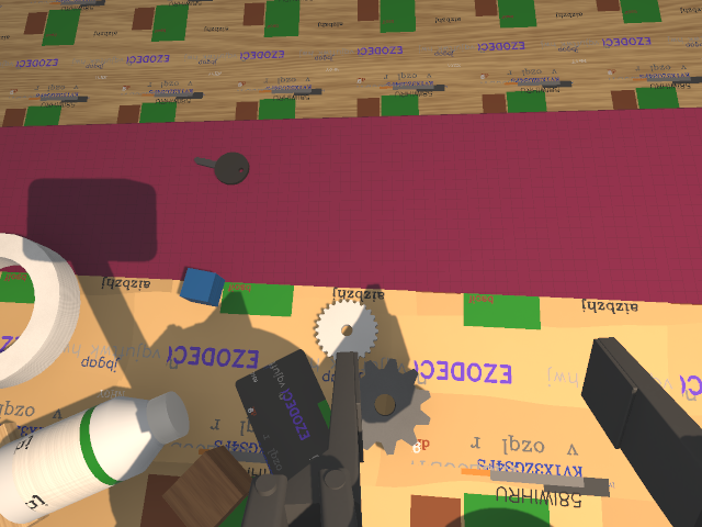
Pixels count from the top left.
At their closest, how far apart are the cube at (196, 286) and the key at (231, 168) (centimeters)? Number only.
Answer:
7.6
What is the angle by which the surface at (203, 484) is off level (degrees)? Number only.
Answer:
0
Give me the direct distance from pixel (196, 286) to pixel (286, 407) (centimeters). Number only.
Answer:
10.6
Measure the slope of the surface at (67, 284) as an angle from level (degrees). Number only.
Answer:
90
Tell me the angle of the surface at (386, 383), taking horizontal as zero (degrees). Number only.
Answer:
0
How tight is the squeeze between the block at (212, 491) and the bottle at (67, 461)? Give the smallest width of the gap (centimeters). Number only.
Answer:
1.8
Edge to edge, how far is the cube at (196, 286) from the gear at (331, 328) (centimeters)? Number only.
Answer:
7.6
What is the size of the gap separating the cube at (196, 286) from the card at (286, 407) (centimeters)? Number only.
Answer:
5.6
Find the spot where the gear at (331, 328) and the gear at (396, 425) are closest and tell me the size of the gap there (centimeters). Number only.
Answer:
0.4
